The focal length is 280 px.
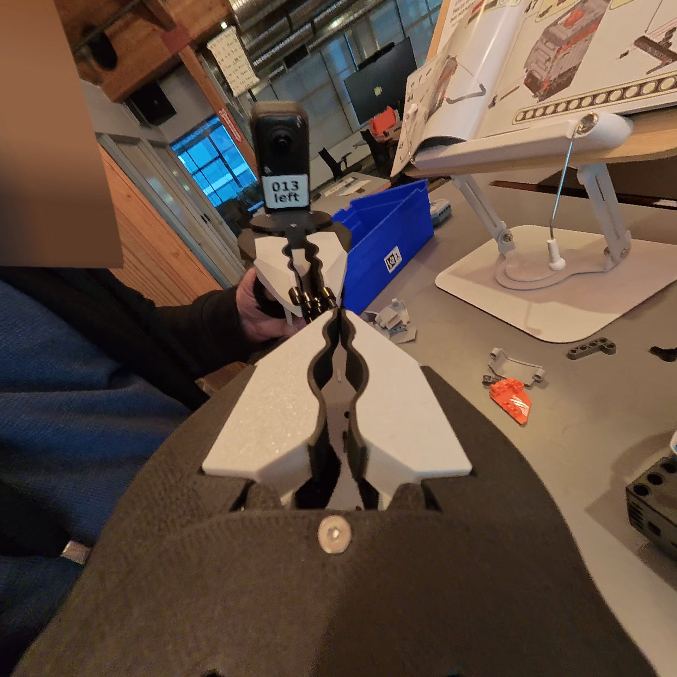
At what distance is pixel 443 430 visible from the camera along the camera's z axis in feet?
0.240

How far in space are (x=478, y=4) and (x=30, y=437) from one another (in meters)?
0.515

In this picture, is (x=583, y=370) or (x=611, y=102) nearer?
(x=611, y=102)

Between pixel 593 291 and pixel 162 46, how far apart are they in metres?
5.622

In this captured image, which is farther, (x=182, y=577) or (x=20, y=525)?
(x=20, y=525)

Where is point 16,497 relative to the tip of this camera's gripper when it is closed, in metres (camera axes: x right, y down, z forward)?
(-0.197, 0.112, 0.021)

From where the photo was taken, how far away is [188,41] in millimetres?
3586

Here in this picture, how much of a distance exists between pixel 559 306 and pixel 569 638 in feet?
1.116

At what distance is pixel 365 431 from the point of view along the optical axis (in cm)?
7.3

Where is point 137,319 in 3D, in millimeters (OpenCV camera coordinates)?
(-236, -22, 334)

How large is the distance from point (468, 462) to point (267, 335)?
0.294 meters

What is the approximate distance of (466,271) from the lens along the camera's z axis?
1.394 ft

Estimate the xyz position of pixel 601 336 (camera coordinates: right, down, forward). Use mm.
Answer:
(241, -1, 261)

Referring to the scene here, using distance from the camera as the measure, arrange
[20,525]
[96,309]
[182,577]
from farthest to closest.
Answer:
[96,309], [20,525], [182,577]

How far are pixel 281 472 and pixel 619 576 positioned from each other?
219 mm

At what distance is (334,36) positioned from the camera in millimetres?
4980

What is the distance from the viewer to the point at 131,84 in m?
3.828

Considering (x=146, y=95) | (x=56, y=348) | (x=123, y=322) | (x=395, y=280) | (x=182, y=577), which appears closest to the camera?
(x=182, y=577)

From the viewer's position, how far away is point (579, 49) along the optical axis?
0.647ft

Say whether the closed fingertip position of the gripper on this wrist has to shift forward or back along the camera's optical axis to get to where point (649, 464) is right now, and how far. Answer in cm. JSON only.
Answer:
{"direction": "forward", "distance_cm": 3.3}

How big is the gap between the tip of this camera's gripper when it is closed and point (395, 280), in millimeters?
384

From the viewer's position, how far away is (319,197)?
2.721 meters

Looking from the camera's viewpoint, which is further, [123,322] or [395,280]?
[395,280]

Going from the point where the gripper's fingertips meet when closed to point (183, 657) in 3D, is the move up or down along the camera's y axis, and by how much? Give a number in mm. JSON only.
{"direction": "down", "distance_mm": 57}

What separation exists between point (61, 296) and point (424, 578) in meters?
0.329

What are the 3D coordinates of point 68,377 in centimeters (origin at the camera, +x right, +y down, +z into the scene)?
(-21.8, 3.1, 22.9)

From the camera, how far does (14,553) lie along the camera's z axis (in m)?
0.166
